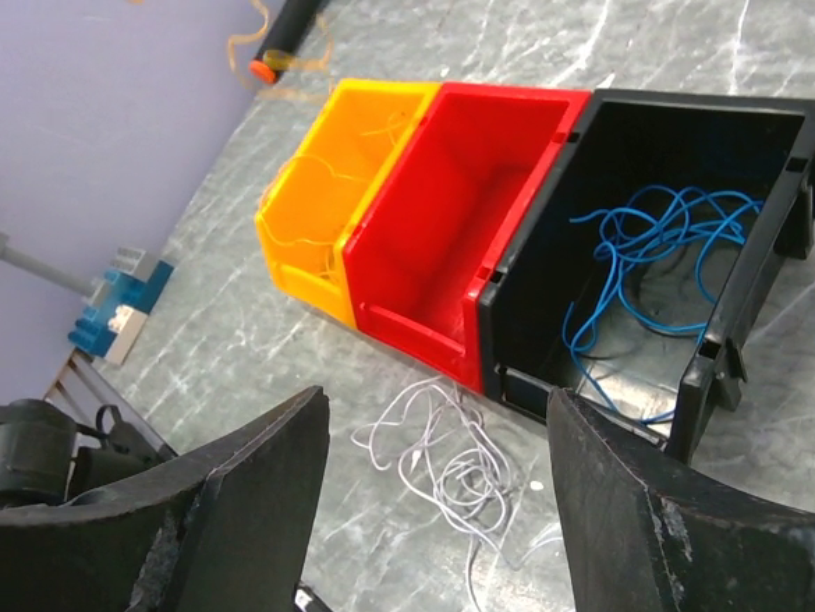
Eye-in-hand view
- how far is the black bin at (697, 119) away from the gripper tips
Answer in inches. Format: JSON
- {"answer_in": 8.5}
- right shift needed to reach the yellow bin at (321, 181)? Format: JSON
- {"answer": false}
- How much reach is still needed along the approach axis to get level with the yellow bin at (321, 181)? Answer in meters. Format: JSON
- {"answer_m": 0.311}
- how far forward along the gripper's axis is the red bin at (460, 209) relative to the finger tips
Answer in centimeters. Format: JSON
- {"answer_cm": 25.8}
